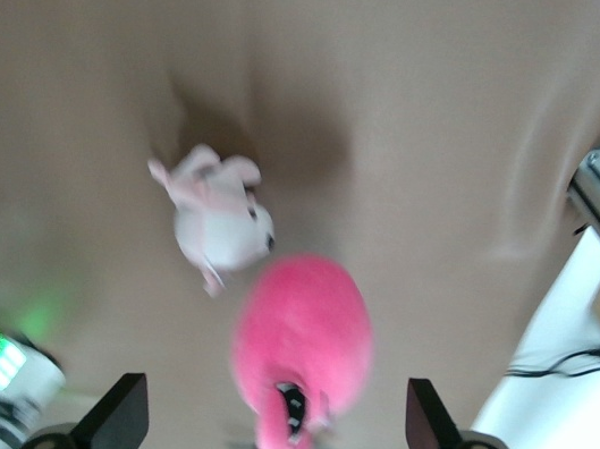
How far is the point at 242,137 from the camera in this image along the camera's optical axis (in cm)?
57.3

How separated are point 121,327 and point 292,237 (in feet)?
1.403

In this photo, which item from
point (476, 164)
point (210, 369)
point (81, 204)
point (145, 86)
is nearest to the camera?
point (145, 86)

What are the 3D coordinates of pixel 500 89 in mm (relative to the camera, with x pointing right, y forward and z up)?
(232, 507, 157)

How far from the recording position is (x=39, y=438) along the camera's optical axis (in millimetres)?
107

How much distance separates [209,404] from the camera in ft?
3.367

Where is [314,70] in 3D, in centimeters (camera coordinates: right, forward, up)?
(1.7, 51.2, 17.7)

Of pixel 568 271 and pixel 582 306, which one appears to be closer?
pixel 568 271

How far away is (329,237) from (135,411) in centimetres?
54.2

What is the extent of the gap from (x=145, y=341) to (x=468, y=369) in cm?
65.2

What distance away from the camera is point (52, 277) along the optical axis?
0.783 metres

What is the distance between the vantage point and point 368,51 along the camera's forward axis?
49.4 cm

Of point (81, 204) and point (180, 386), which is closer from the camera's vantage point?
point (81, 204)

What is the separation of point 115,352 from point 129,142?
52.7 centimetres

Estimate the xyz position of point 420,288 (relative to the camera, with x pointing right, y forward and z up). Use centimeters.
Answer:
(20.1, 73.1, -10.8)

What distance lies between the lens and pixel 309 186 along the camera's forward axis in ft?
2.017

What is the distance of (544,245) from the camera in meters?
0.651

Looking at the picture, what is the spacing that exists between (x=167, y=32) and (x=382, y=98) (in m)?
0.257

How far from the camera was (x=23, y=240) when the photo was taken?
28.75 inches

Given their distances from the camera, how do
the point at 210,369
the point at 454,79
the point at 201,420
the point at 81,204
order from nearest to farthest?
the point at 454,79
the point at 81,204
the point at 210,369
the point at 201,420

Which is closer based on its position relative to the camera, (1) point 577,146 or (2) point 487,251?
(1) point 577,146

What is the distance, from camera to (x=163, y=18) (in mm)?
487

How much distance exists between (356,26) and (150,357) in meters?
0.764
